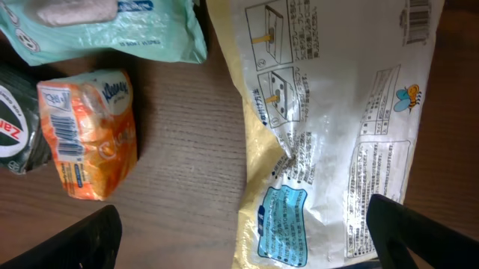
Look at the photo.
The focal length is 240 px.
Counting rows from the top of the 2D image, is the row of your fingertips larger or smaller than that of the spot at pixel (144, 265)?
The row number is smaller for the fingertips.

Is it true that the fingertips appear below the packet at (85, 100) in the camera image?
Yes.

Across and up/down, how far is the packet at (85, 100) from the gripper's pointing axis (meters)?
The in-plane displacement from the gripper axis to the packet at (85, 100) amounts to 0.077 m to the left and 0.036 m up.

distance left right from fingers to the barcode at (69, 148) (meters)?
The left/right displacement of the barcode at (69, 148) relative to the tool tip is 0.092 m to the left.

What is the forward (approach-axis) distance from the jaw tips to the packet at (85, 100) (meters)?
Only counting the approach direction, the packet at (85, 100) is forward of the fingertip plane by 0.045 m.

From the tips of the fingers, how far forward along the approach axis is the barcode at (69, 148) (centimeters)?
The axial distance from the jaws to the barcode at (69, 148) is 4.4 cm.

